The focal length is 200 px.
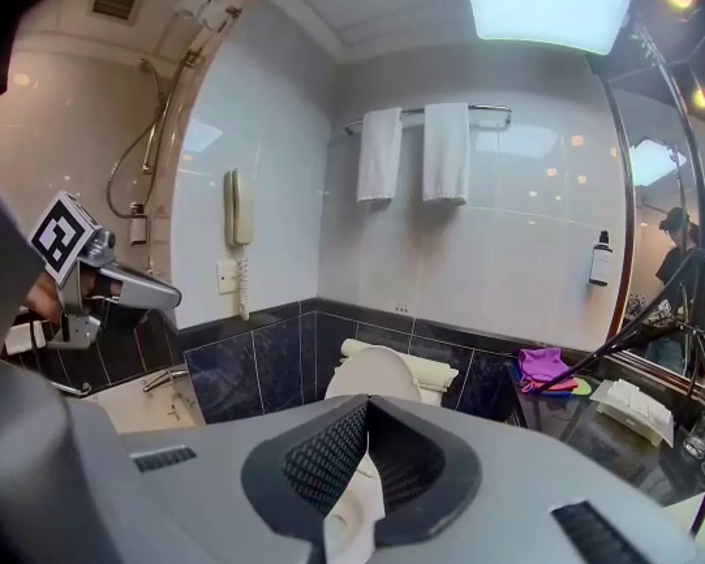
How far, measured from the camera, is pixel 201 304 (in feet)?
1.590

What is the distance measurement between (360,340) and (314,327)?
0.249 meters

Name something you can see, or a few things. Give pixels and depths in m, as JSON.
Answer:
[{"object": "towels", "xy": [445, 154], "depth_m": 0.505}]

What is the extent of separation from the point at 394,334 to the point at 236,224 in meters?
0.646

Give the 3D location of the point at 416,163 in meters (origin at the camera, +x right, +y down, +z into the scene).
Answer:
(0.222, -0.433, 0.638)

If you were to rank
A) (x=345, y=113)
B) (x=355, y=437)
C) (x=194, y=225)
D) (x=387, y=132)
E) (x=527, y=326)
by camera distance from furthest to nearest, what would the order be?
1. (x=345, y=113)
2. (x=387, y=132)
3. (x=527, y=326)
4. (x=194, y=225)
5. (x=355, y=437)

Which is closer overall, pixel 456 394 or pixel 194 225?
pixel 194 225

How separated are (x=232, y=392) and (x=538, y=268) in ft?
3.574

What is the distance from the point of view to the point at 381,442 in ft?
0.276

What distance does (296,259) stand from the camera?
78.8 cm

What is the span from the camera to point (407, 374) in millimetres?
516

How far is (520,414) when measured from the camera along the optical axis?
0.314 meters

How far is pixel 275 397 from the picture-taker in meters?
0.749

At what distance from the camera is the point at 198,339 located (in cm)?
47.7

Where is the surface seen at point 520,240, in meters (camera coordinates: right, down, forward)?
(0.521, -0.140, 0.490)

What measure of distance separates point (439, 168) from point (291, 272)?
2.091ft

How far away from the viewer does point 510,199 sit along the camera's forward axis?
0.495m

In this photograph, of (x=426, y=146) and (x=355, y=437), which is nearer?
(x=355, y=437)
